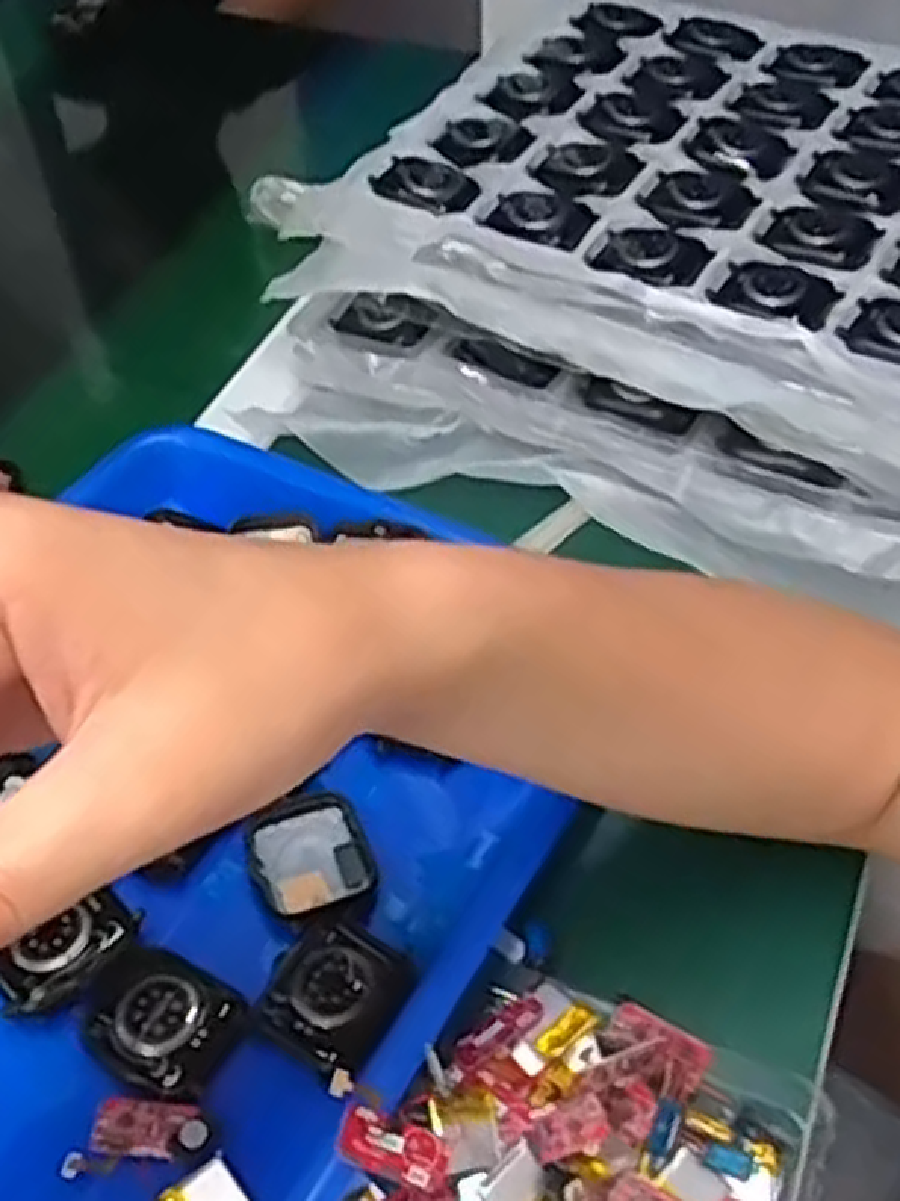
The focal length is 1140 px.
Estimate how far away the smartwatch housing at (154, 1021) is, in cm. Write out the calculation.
Edge pixels: (96, 976), (223, 1065)
True size ≈ 4.5 cm
Size in pixels = √((223 - 96)² + (1065 - 976)²) = 155 px
Depth = focal length × true size / size in pixels = 1140 × 4.5 / 155 = 33.1 cm
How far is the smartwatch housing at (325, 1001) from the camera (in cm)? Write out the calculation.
Edge pixels: (372, 934), (292, 1056)
True size ≈ 4.3 cm
Size in pixels = √((372 - 292)² + (1056 - 934)²) = 146 px
Depth = focal length × true size / size in pixels = 1140 × 4.3 / 146 = 33.6 cm
